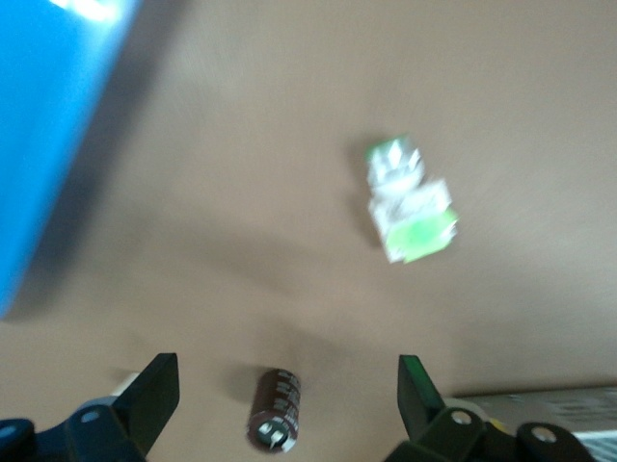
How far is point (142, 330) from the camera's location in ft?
0.801

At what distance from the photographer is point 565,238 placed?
0.227 meters

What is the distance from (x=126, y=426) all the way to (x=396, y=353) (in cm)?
17.7

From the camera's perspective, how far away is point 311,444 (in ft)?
0.863

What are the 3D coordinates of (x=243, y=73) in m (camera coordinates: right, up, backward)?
(-0.038, 0.090, -0.208)

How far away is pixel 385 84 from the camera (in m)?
0.208

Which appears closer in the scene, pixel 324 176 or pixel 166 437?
pixel 324 176

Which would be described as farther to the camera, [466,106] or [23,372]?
[23,372]

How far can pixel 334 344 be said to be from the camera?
0.245 metres

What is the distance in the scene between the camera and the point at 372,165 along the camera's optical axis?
19.5 centimetres

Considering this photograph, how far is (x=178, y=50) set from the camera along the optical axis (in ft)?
0.672

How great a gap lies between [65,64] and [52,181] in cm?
6.7

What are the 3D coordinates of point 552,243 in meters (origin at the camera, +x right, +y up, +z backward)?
(0.148, -0.005, -0.228)

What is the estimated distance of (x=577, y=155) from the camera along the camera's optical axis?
8.49 inches

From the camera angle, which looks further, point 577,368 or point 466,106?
point 577,368

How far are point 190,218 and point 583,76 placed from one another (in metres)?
0.239

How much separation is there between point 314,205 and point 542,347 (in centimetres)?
17.7
